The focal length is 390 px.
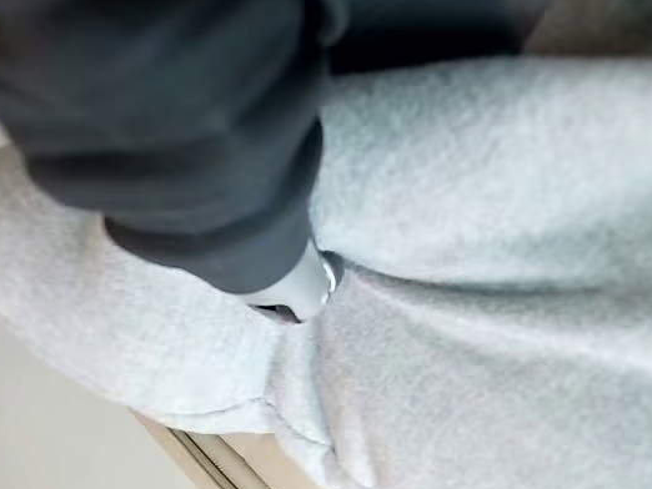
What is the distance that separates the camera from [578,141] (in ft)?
0.231

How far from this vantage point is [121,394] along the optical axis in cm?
10.4

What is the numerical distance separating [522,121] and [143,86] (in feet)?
0.193

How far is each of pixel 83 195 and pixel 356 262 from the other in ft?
0.200

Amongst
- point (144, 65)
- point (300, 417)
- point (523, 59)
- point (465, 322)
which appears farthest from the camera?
point (300, 417)

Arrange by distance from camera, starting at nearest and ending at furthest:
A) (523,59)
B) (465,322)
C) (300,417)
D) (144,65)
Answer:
1. (144,65)
2. (523,59)
3. (465,322)
4. (300,417)

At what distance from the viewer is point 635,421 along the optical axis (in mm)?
86

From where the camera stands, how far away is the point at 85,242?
8.5 cm

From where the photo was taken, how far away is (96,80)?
39 millimetres

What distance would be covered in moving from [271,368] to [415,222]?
72mm

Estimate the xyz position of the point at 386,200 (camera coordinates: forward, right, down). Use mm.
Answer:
(79, 12, -8)

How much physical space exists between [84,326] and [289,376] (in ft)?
0.202

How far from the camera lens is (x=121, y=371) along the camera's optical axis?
0.315 feet

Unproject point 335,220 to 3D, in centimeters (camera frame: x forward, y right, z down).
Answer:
(8.4, 0.2, -0.5)

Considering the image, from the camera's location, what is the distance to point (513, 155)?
72 millimetres

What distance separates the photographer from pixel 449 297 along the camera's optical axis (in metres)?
0.091

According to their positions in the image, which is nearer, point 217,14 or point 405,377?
point 217,14

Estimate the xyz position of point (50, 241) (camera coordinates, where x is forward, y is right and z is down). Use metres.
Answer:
(0.086, -0.064, -0.001)

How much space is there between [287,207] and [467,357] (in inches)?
2.35

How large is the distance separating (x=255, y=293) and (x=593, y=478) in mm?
88

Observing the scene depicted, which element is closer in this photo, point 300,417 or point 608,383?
point 608,383

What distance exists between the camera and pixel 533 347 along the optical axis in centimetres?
8.9
